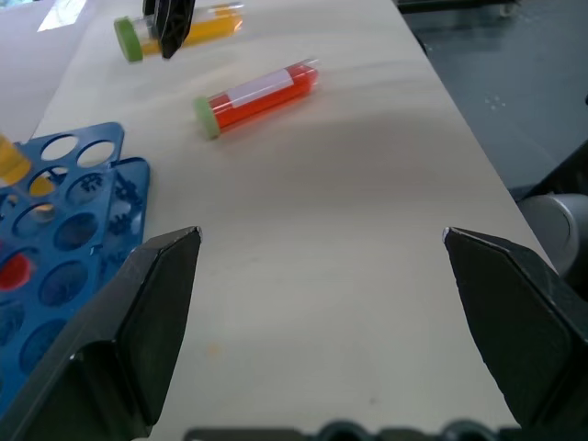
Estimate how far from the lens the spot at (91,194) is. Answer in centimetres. 24.2
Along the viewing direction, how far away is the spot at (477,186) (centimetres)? 24.3
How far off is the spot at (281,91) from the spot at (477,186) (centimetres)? 17.6
